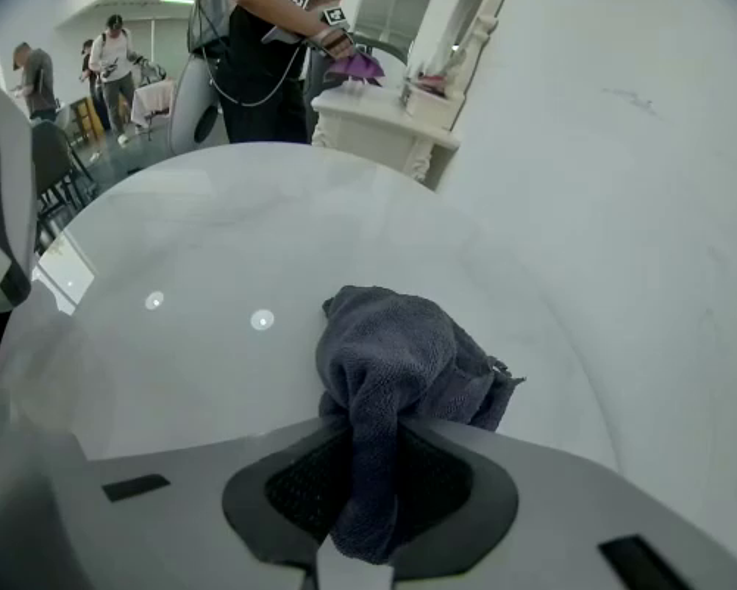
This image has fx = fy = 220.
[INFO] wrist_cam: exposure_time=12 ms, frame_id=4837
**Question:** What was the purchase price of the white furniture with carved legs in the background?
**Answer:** Cannot be determined from the photo.

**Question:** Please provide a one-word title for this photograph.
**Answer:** Wiping

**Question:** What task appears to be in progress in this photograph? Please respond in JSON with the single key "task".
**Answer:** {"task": "wiping a round white table with a cloth"}

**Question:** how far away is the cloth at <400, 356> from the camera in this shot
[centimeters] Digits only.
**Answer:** 10

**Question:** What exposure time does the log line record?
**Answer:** The recorded exposure time is 12 ms.

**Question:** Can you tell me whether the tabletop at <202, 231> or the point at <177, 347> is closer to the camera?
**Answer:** point at <177, 347>

